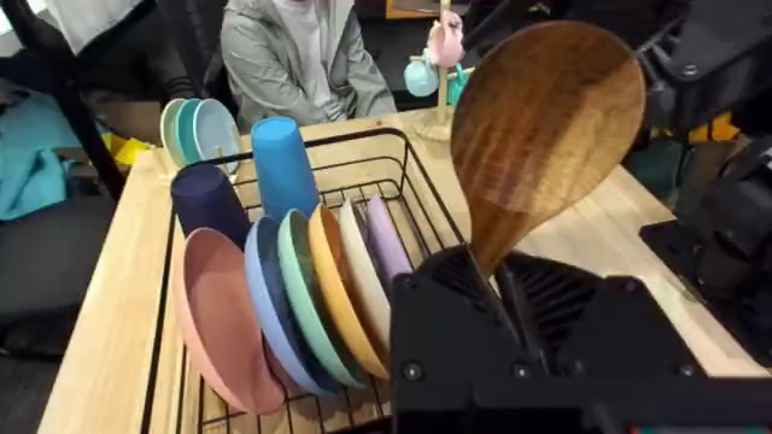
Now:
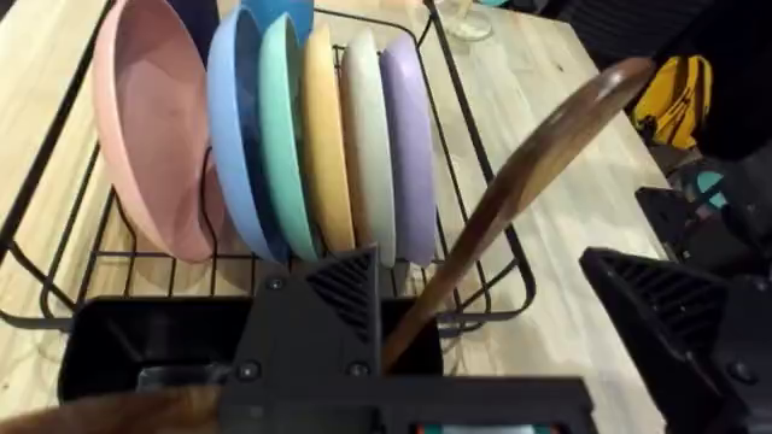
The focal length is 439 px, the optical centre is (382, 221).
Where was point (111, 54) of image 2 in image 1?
[182, 284]
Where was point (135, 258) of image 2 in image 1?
[229, 419]
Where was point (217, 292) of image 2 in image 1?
[295, 430]
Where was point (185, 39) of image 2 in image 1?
[227, 243]
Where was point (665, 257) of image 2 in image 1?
[684, 285]
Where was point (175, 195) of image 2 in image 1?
[245, 360]
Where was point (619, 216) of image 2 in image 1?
[629, 263]
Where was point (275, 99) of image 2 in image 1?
[292, 279]
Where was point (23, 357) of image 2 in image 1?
out of view
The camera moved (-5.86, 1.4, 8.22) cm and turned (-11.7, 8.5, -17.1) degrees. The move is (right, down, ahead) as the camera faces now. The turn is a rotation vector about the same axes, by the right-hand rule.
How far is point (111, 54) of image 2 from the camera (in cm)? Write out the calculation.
Match in image 1: (182, 284)
Lens distortion: small
Corrected for the turn = (182, 284) rotated by (11.7, -8.5, 17.1) degrees = (99, 119)
Disparity in y = 119 - 54 = 65 px
Pixels from centre = 119 - 221 = -102 px
Depth = (focal length * move down - pixels from centre * move ahead) / disparity = (439 * 1.4 - (-102) * 8.22) / 65 = (614.6 - (-838.44)) / 65 = 1453.04 / 65 = 22.4 cm
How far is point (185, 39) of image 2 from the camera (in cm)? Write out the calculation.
Match in image 1: (227, 243)
Lens distortion: small
Corrected for the turn = (227, 243) rotated by (11.7, -8.5, 17.1) degrees = (160, 91)
Disparity in y = 91 - 39 = 52 px
Pixels from centre = 91 - 221 = -130 px
Depth = (focal length * move down - pixels from centre * move ahead) / disparity = (439 * 1.4 - (-130) * 8.22) / 52 = (614.6 - (-1068.6)) / 52 = 1683.2 / 52 = 32.4 cm
